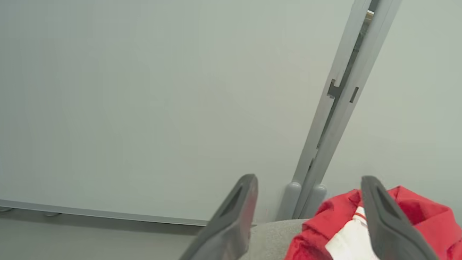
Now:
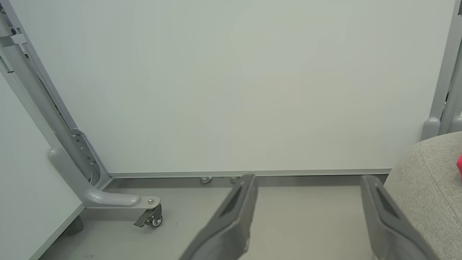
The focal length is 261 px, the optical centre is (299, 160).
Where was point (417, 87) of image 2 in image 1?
[282, 152]
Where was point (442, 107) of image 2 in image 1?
[305, 173]
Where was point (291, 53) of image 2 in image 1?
[143, 83]
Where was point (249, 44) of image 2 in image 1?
[86, 59]
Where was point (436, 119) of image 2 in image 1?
[298, 184]
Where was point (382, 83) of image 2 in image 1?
[248, 140]
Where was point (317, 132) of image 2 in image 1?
[169, 178]
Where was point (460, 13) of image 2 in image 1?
[329, 94]
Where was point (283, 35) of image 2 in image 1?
[136, 61]
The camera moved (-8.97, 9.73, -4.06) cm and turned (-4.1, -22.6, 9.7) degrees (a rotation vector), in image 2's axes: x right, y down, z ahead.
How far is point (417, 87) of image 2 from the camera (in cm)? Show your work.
Match in image 1: (282, 152)
Lens distortion: small
Without the rotation = (282, 152) rotated by (4.1, 22.6, -9.7) degrees = (385, 126)
Parallax in y = 126 - 87 = 39 px
Pixels from centre = 126 - 160 = -34 px
Depth = (focal length * move down - pixels from centre * move ahead) / parallax = (261 * 9.73 - (-34) * (-4.06)) / 39 = (2539.53 - 138.04) / 39 = 2401.49 / 39 = 61.6 cm
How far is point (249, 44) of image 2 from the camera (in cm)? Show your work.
Match in image 1: (86, 59)
Lens distortion: too large to triangulate
Depth: about 57.6 cm
